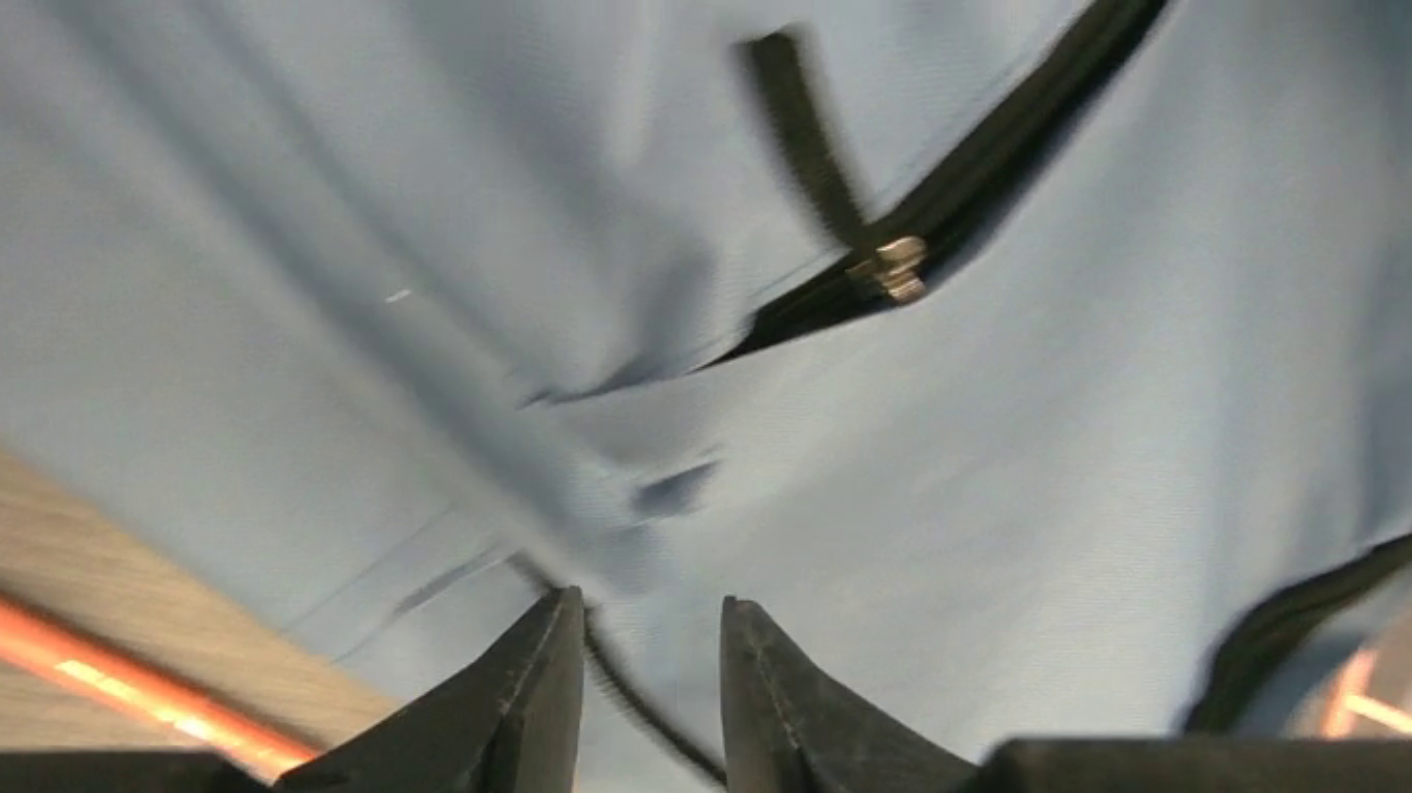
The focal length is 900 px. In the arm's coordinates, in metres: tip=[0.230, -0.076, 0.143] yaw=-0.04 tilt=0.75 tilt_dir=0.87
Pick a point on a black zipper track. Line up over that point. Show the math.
Black zipper track: at (976, 181)
Spot straight below the gripper: (556, 543)
Gap right in the image: about 0.077 m
Gap up in the image: about 0.069 m
Image right, in the arm's axes = (cos(yaw), sin(yaw)) = (cos(-0.04), sin(-0.04)) = (0.999, -0.040)
Image up, in the arm's axes = (-sin(yaw), cos(yaw)) = (0.040, 0.999)
Move = gap right * image right + gap up * image up = 0.077 * (0.999, -0.040) + 0.069 * (0.040, 0.999) = (0.080, 0.066) m
Goal = tip + move = (0.230, -0.076) + (0.080, 0.066) = (0.310, -0.010) m
Length of the move = sqrt(0.080^2 + 0.066^2) = 0.104 m
Lined up before the move (within 0.02 m)? 0.104 >= 0.02, so no
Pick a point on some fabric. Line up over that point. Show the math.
Fabric: at (324, 259)
Spot straight below the gripper: (556, 543)
Gap right in the image: about -0.036 m
Gap up in the image: about 0.055 m
Image right, in the arm's axes = (cos(yaw), sin(yaw)) = (cos(-0.04), sin(-0.04)) = (0.999, -0.040)
Image up, in the arm's axes = (-sin(yaw), cos(yaw)) = (0.040, 0.999)
Move = gap right * image right + gap up * image up = -0.036 * (0.999, -0.040) + 0.055 * (0.040, 0.999) = (-0.034, 0.056) m
Goal = tip + move = (0.230, -0.076) + (-0.034, 0.056) = (0.196, -0.020) m
Length of the move = sqrt((-0.034)^2 + 0.056^2) = 0.066 m
Lined up before the move (within 0.02 m)? 0.066 >= 0.02, so no
